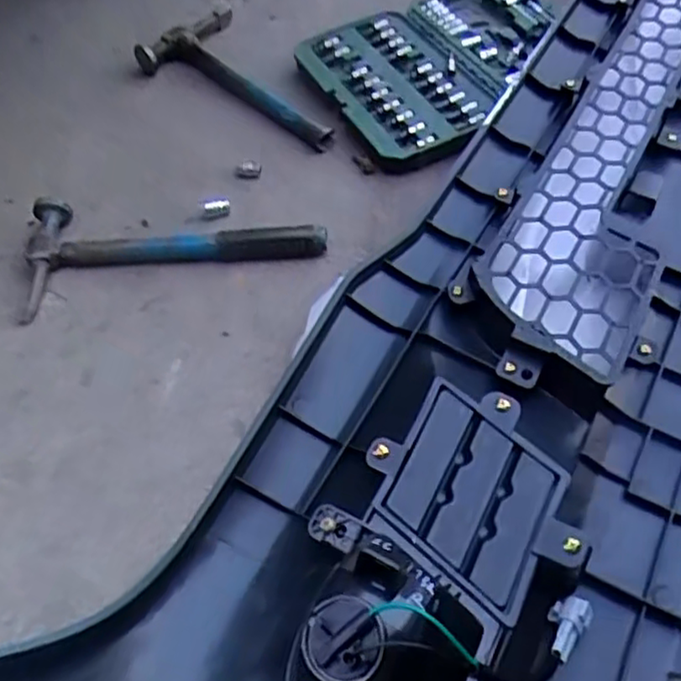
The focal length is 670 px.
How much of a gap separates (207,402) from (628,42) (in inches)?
25.83

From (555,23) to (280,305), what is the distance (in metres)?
0.669

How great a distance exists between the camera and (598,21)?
0.973 metres

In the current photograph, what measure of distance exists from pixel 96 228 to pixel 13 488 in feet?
1.003

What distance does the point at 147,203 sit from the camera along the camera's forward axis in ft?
2.457

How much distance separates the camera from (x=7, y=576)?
0.482 m

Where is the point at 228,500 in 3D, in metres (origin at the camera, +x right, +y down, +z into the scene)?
(-0.075, 0.107, 0.451)

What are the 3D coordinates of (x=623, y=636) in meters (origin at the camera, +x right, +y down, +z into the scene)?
(0.174, 0.182, 0.414)

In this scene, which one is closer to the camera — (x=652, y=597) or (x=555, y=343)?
(x=652, y=597)

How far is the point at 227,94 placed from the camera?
87.7 centimetres

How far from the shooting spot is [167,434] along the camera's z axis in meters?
0.556

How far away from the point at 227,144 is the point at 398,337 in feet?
1.307

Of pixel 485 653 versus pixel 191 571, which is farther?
pixel 191 571

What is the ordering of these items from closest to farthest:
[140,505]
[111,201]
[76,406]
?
[140,505] < [76,406] < [111,201]

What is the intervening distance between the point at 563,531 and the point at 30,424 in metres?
0.430

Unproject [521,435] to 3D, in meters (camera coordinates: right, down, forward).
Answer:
(0.121, 0.063, 0.448)

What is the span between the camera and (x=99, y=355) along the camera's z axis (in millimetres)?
600

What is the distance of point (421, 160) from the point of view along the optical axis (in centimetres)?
72.4

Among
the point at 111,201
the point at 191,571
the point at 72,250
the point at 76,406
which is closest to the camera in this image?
the point at 191,571

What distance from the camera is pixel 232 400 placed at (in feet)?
1.847

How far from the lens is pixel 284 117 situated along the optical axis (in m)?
0.800

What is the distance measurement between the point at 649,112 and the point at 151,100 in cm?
58.5

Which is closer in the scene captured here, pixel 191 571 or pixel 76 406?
pixel 191 571
